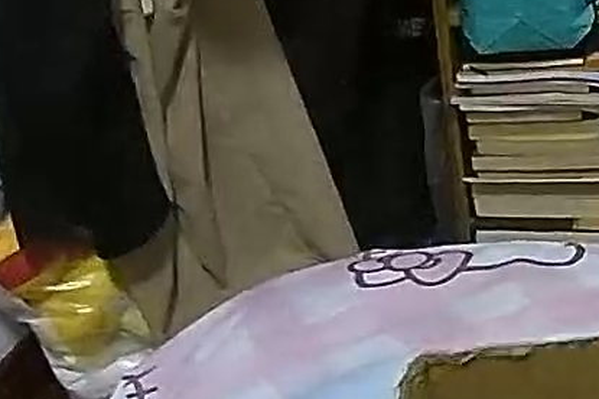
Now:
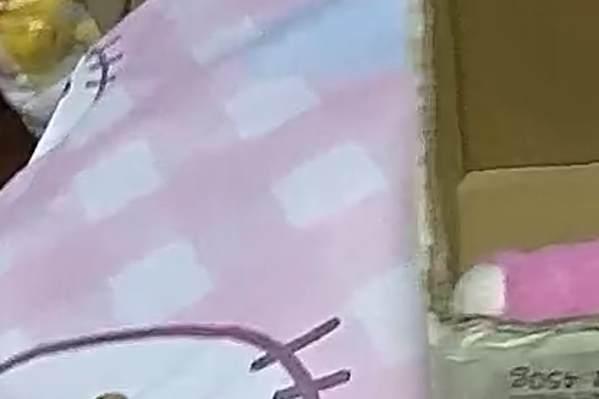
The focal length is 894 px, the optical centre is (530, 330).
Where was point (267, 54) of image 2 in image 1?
out of view
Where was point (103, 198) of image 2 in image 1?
out of view
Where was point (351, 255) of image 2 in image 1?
out of view
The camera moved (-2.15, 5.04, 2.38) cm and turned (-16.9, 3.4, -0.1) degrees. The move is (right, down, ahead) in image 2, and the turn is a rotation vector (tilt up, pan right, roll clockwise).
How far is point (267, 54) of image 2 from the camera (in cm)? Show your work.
In image 1: out of view, so can't triangulate
Estimated depth ≈ 37.1 cm
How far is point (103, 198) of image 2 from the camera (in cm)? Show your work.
In image 1: out of view, so can't triangulate
Estimated depth ≈ 32.4 cm
